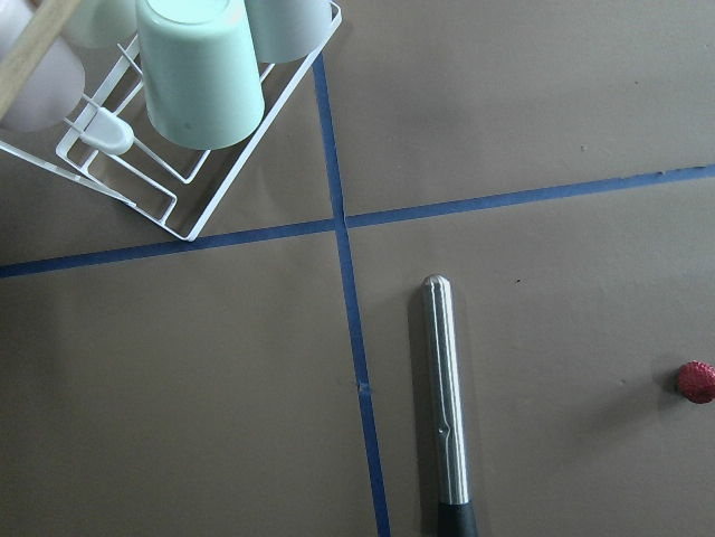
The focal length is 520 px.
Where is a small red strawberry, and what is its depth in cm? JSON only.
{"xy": [697, 383], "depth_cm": 39.0}
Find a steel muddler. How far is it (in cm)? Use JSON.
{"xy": [447, 404], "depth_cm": 39.6}
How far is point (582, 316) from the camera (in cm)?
41.6
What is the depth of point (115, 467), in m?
0.411
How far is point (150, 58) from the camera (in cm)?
28.6
